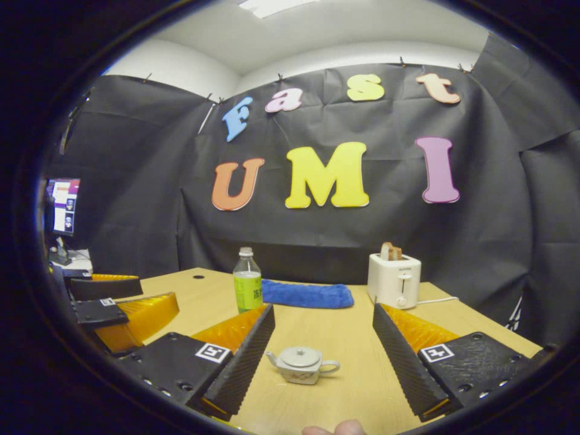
The segment joining the table at pixel (348, 326) and the spot at pixel (306, 201) has a length of 22.9 inches.
From the lens, the spot at pixel (448, 212) is about 21.3 inches away.
The table at pixel (348, 326) is at a depth of 14.9 inches.
